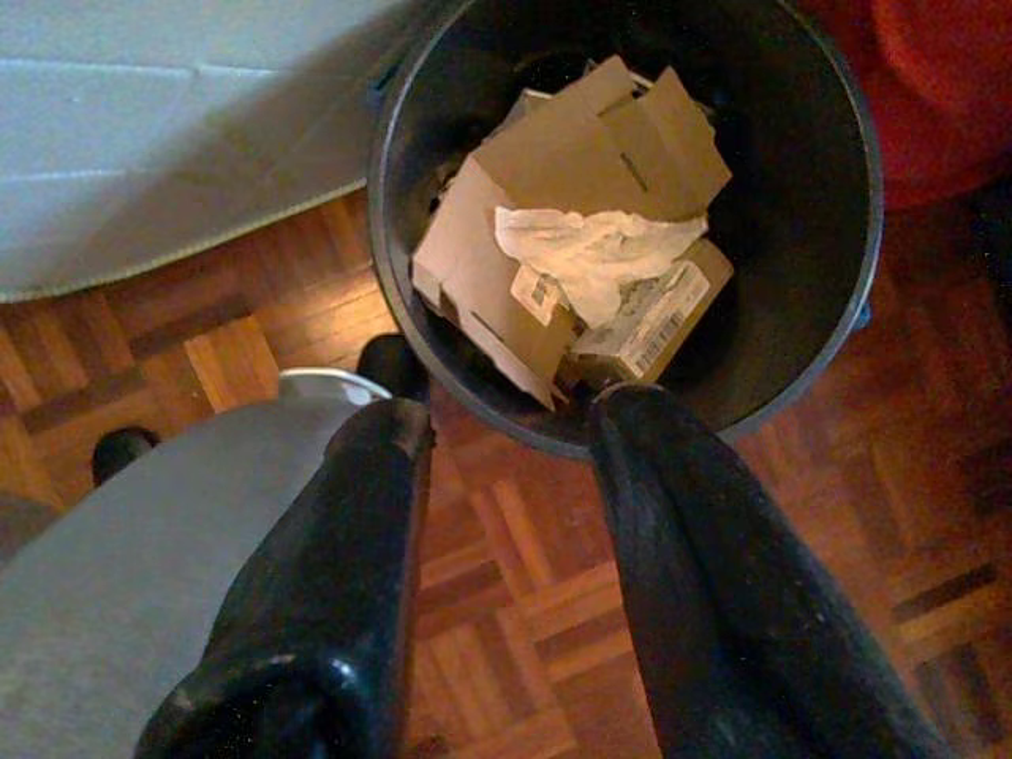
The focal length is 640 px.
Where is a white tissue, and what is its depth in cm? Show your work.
Position in the image: (595, 253)
Opposite edges: (596, 326), (601, 212)
Size in pixels = sqrt((601 - 596)**2 + (326 - 212)**2) = 114 px
Actual size ~ 8.0 cm
Depth = focal length * actual size / size in pixels = 640 * 8.0 / 114 = 44.9 cm
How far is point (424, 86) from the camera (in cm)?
36.2
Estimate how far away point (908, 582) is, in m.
0.728
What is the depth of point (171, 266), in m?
0.632
